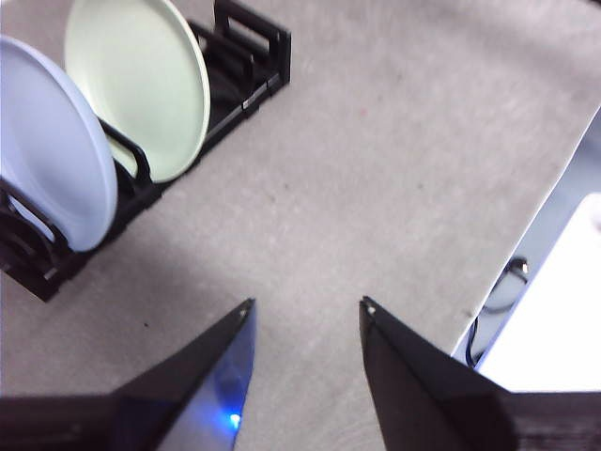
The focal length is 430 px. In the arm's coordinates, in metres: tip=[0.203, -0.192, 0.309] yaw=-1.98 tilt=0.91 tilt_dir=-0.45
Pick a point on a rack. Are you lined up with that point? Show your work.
Rack: at (25, 260)
Going straight down, the gripper lands at: (294, 429)
Gap right in the picture ≈ -0.260 m
Gap up in the picture ≈ 0.144 m
Picture right, in the arm's axes = (cos(yaw), sin(yaw)) = (cos(-1.98), sin(-1.98)) = (-0.398, -0.917)
Picture up, in the arm's axes = (-sin(yaw), cos(yaw)) = (0.917, -0.398)
Move = gap right · picture right + gap up · picture up = -0.260 · (-0.398, -0.917) + 0.144 · (0.917, -0.398) = (0.236, 0.181) m
Target = tip + move = (0.203, -0.192) + (0.236, 0.181) = (0.439, -0.011) m
Distance to move = √(0.236² + 0.181²) = 0.297 m
Lined up (within 0.02 m)? 0.297 ≥ 0.02, so no
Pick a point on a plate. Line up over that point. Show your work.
Plate: at (134, 61)
Going straight down, the gripper lands at: (294, 429)
Gap right in the picture ≈ -0.172 m
Gap up in the picture ≈ 0.339 m
Picture right, in the arm's axes = (cos(yaw), sin(yaw)) = (cos(-1.98), sin(-1.98)) = (-0.398, -0.917)
Picture up, in the arm's axes = (-sin(yaw), cos(yaw)) = (0.917, -0.398)
Move = gap right · picture right + gap up · picture up = -0.172 · (-0.398, -0.917) + 0.339 · (0.917, -0.398) = (0.379, 0.023) m
Target = tip + move = (0.203, -0.192) + (0.379, 0.023) = (0.582, -0.169) m
Distance to move = √(0.379² + 0.023²) = 0.380 m
Lined up to begin with (within 0.02 m)? 0.380 ≥ 0.02, so no
